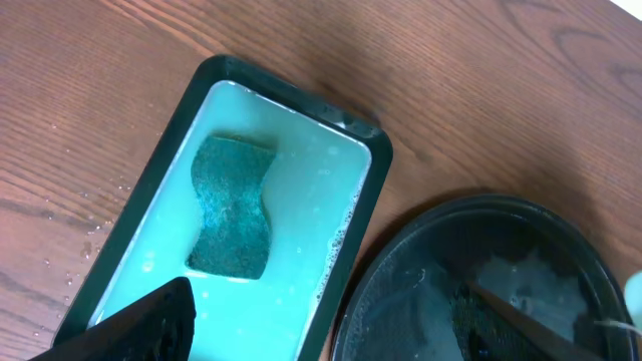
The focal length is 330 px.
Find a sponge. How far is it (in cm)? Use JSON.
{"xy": [233, 209], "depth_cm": 27.6}
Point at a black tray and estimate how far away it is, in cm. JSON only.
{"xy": [411, 281], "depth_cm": 33.0}
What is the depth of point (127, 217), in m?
0.271
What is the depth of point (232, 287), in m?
0.288
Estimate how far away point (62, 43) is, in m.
0.283
